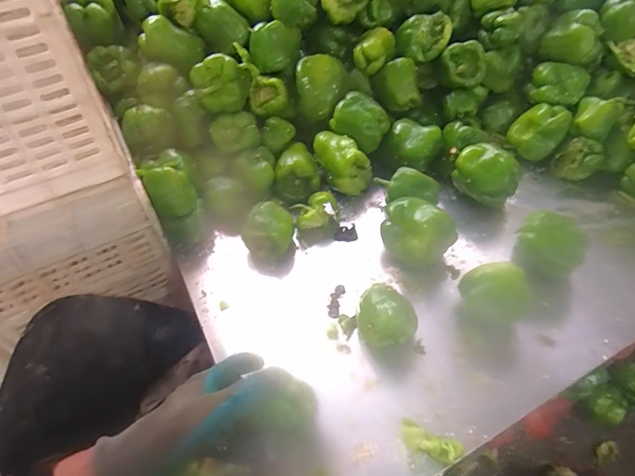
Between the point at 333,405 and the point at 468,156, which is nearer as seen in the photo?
the point at 333,405

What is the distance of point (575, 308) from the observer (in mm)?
561

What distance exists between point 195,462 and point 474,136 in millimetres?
640

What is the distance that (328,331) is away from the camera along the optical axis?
0.55m

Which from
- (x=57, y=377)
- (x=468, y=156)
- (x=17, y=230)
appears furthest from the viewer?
(x=468, y=156)

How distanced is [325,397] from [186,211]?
0.33 meters

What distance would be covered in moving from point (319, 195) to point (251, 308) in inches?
8.14

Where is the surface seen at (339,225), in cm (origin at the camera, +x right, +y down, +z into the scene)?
(3.7, -2.1, 66.4)

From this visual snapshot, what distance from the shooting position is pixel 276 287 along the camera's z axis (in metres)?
0.60

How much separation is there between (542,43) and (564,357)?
0.57 metres

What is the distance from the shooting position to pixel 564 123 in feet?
2.29

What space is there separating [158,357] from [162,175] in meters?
0.26

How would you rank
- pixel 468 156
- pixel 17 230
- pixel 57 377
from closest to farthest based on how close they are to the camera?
pixel 57 377 → pixel 17 230 → pixel 468 156

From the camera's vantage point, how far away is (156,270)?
65.2cm

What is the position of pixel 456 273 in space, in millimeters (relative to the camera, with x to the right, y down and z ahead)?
(209, 53, 602)

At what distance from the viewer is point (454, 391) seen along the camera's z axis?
0.49m

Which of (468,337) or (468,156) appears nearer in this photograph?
(468,337)

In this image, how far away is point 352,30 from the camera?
2.446 feet

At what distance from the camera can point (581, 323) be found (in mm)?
543

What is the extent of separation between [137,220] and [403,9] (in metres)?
0.58

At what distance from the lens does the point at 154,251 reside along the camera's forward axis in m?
0.63

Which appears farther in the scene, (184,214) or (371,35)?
(371,35)

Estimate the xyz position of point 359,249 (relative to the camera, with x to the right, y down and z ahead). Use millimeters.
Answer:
(67, 19, 633)
